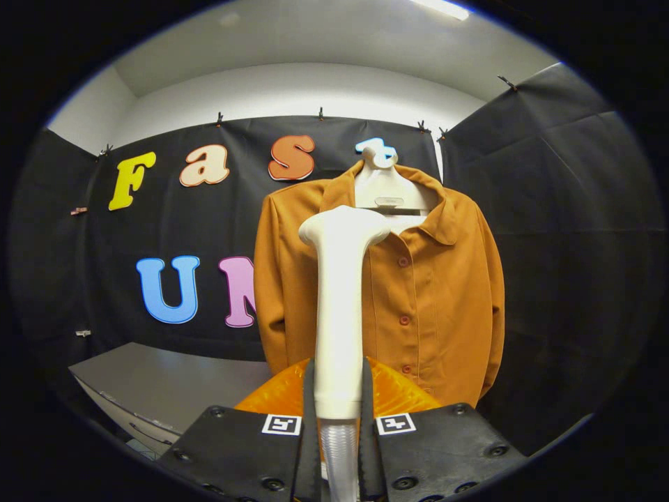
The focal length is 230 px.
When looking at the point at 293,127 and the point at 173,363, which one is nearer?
the point at 173,363

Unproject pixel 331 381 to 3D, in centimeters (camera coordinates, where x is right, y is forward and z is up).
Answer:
(-0.2, 10.6, -8.1)

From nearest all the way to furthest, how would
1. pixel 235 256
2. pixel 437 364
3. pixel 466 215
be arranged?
pixel 437 364 < pixel 466 215 < pixel 235 256

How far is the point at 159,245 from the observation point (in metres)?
0.746

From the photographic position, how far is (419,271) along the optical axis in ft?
1.104

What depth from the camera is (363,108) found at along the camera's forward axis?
105.0cm

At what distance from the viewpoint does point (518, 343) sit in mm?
522

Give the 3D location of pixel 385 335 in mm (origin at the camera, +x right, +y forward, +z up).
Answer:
(75, 313, -143)

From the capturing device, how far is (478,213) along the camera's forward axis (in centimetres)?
38.1

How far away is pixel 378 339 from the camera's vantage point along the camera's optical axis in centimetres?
31.1

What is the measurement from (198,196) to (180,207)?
3.81 inches

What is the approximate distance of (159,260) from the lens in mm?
741

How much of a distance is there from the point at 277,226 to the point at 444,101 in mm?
1767

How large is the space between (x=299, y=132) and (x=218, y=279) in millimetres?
831

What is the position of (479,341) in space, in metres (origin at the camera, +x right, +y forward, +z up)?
(0.261, 0.321, -0.186)

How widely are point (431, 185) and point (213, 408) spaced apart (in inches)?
16.73

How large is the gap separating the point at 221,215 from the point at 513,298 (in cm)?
115.6

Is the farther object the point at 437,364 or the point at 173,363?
the point at 173,363

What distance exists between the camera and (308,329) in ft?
0.982

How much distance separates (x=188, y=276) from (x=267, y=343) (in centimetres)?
67.6

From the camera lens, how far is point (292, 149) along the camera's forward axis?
922 mm

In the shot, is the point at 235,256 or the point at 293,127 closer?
the point at 235,256

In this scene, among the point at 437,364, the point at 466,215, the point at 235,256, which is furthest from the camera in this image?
the point at 235,256
